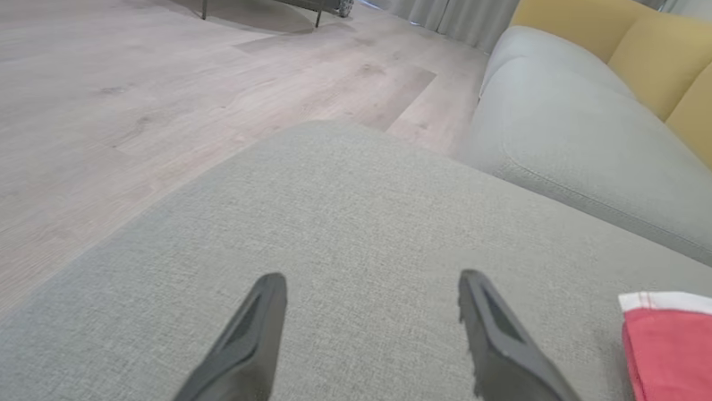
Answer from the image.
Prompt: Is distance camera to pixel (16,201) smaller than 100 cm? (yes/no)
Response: yes

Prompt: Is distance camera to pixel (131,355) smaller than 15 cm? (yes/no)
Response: no

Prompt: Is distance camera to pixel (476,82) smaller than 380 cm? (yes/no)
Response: yes

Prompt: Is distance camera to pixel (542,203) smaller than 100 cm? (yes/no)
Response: yes

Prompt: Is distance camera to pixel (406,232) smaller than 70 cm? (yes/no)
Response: yes

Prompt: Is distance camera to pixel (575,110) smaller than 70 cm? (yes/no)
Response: no

